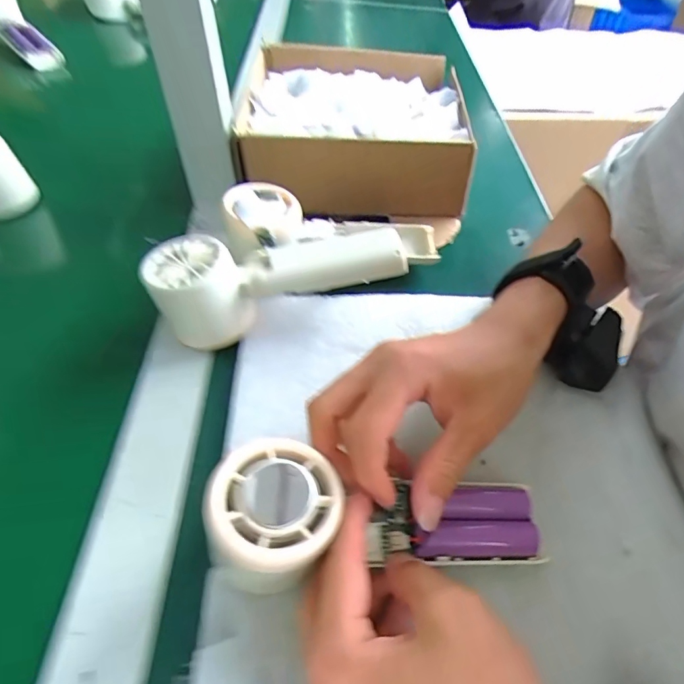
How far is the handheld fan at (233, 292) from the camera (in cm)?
32.8
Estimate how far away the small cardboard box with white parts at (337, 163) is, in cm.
47.8
